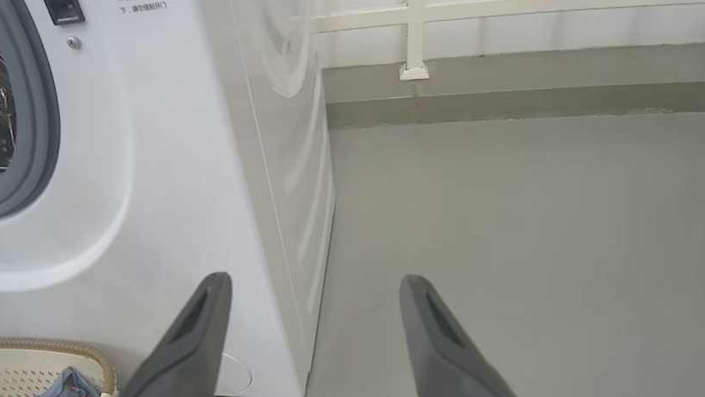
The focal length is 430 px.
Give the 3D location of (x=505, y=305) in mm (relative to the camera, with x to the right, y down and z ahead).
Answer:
(203, 144, 598)

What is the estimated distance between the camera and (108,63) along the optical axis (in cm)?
25.9

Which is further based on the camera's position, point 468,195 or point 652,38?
point 652,38

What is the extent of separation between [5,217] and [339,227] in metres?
0.501

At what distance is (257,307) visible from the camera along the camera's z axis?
368mm

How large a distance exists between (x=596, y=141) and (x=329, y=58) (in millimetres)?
623

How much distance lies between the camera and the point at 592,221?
727 mm

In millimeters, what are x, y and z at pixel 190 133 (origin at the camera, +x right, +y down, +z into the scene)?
(-105, -42, 268)

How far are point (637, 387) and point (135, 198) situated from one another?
55.0 cm

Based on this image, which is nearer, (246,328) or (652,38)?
(246,328)

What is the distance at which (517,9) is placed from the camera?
38.60 inches

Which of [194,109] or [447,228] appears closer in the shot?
[194,109]

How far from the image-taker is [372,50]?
3.558 ft

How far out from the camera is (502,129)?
100.7 centimetres

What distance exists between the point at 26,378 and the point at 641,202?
93.0cm

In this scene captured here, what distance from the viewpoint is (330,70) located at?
3.695ft

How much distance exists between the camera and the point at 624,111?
1.020 meters

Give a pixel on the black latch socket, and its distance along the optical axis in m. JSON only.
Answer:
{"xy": [62, 5], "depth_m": 0.240}
